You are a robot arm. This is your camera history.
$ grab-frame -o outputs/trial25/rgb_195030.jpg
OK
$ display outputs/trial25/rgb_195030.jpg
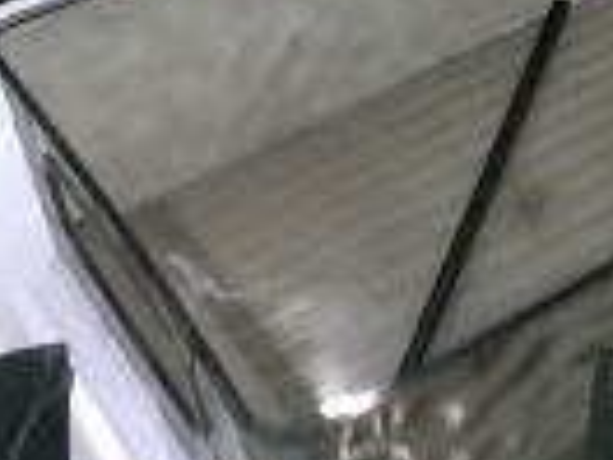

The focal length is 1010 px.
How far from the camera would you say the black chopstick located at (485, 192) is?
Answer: 31.9cm.
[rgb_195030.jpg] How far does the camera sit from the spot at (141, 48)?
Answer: 29.8cm.
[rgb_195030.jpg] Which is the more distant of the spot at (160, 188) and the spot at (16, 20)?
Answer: The spot at (160, 188).
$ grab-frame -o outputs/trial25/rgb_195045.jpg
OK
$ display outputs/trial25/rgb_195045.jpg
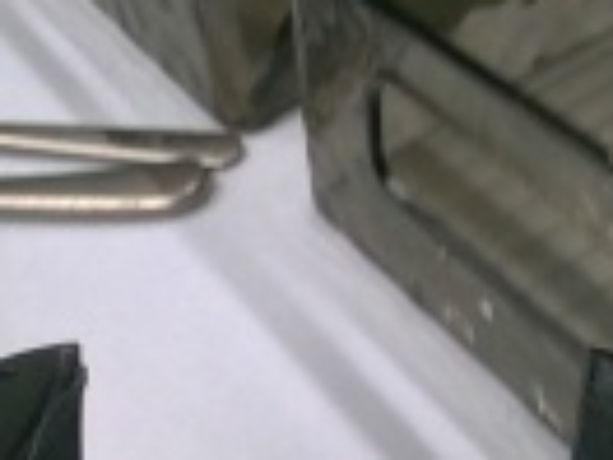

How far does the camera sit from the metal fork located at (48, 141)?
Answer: 28.5cm.
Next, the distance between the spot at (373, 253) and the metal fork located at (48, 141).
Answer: 10.3cm.
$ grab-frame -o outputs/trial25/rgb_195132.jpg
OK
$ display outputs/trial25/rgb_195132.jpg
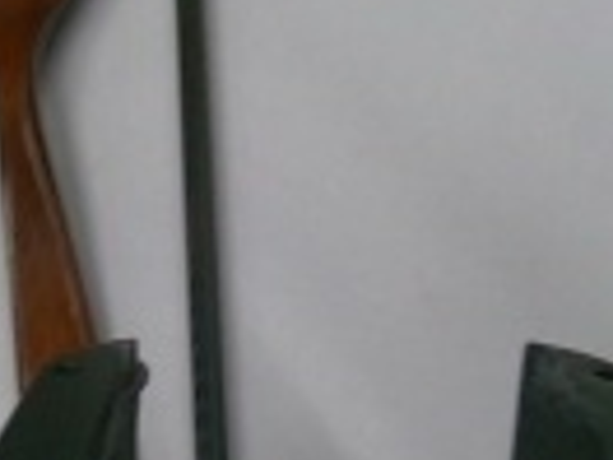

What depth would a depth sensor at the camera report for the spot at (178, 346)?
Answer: 16.4cm.
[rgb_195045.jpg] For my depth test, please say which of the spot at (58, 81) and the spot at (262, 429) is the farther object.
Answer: The spot at (58, 81).
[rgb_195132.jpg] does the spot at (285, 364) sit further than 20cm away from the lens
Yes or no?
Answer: No.
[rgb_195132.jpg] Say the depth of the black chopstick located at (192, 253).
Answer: 17.3cm.
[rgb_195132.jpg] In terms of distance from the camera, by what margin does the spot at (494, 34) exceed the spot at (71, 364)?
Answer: 10.1cm.
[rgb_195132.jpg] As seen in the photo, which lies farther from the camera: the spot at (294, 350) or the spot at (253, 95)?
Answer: The spot at (253, 95).
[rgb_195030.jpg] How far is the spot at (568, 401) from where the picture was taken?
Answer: 21.6cm.
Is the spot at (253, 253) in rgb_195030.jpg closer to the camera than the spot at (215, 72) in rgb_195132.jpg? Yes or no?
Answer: No.
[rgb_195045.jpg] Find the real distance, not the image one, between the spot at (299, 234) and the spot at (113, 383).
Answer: 6.1cm.
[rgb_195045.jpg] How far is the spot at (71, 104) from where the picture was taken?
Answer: 30.2cm.
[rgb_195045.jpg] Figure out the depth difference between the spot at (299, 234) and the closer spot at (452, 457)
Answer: 4.9cm.
